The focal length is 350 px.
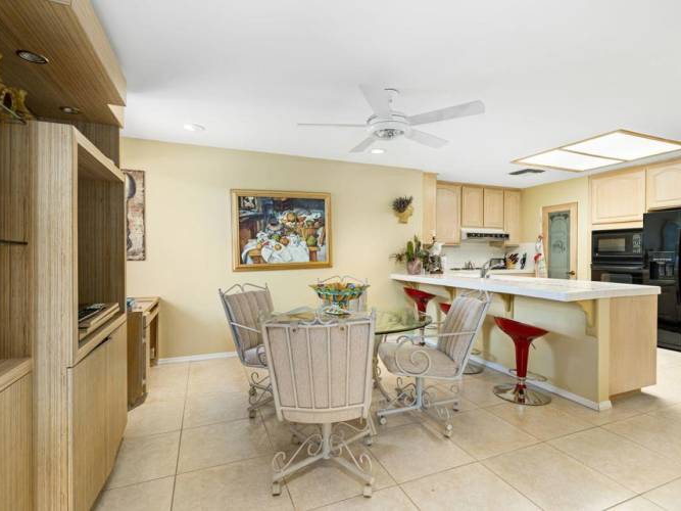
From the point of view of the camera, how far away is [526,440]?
218 centimetres

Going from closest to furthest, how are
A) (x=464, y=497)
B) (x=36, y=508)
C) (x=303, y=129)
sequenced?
(x=36, y=508)
(x=464, y=497)
(x=303, y=129)

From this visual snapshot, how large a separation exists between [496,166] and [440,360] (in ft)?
10.9

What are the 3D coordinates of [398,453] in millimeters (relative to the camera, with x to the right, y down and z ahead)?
(350, 1171, 2089)

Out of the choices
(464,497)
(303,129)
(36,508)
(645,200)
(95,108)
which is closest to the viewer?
(36,508)

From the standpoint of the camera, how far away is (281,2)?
1.72 m

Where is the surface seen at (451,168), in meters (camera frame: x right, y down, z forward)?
(1.56, -1.22, 4.87)

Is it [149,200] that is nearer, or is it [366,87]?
[366,87]

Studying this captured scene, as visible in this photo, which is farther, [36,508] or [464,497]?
[464,497]

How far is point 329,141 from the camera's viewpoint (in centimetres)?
378

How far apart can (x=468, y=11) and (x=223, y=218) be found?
3154mm

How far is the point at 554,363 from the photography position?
2904 mm

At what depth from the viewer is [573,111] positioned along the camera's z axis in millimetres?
2862

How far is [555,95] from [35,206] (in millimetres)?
3175

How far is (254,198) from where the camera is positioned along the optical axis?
414 centimetres

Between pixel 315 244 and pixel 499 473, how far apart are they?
3.08m

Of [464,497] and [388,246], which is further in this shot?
[388,246]

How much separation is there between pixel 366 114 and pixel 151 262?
8.85 feet

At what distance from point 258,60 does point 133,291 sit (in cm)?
280

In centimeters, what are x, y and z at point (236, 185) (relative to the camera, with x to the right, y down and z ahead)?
(-118, -80, 411)

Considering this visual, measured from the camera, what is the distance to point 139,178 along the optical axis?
381 centimetres

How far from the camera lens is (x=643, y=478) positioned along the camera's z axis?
1.79 m

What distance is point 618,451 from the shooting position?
204cm
